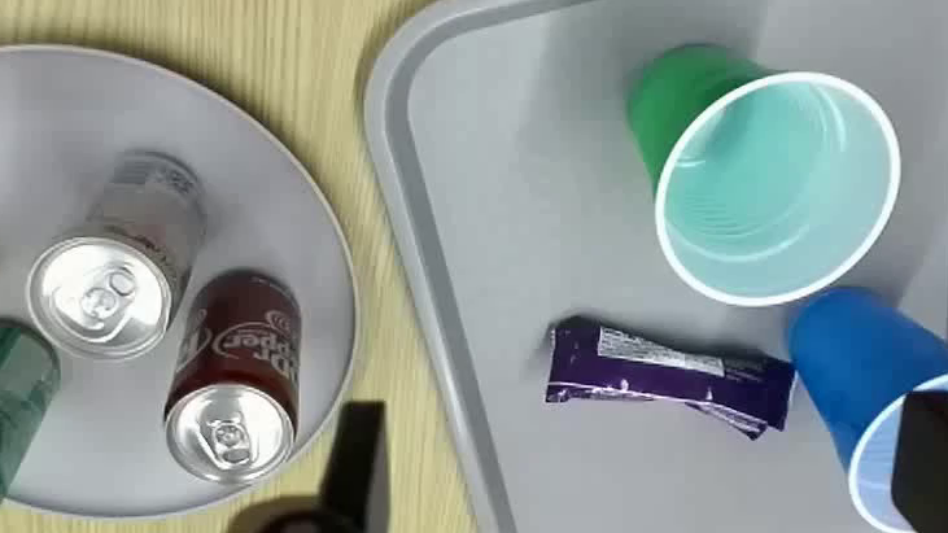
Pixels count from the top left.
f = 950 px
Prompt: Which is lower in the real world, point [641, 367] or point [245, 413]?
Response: point [641, 367]

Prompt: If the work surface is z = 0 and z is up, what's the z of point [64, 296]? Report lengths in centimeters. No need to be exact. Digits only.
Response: 11

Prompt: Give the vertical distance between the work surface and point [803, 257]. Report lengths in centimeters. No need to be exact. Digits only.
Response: 10

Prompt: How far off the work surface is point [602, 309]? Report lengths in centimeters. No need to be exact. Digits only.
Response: 0

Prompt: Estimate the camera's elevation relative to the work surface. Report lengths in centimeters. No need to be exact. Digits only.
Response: 44

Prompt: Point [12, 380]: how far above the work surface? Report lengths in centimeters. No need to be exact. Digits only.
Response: 5

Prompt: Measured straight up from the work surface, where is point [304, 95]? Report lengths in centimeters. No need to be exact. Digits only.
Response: 0

